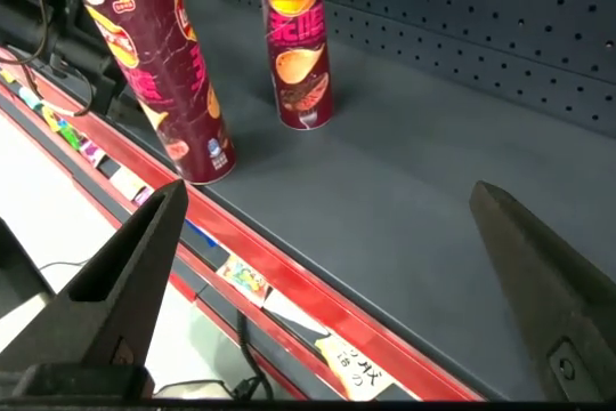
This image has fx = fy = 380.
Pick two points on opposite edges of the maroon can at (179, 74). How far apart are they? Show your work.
Actual size ≈ 5.8 cm
Edges: (138, 97), (203, 61)
Apparent size = √((203 - 138)² + (97 - 61)²) = 74 px
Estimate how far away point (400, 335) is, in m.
0.276
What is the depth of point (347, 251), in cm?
31.7
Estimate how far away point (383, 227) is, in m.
0.328
